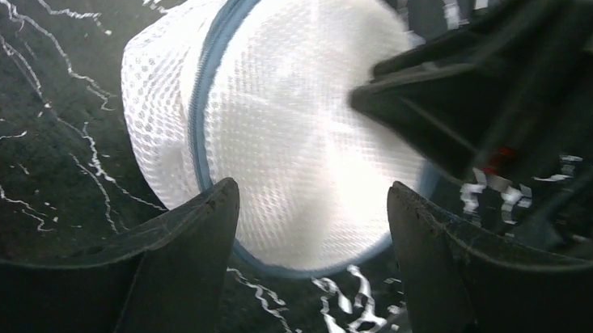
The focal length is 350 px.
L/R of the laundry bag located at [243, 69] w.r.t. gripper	left
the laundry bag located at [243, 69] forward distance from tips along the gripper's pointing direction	0.045 meters
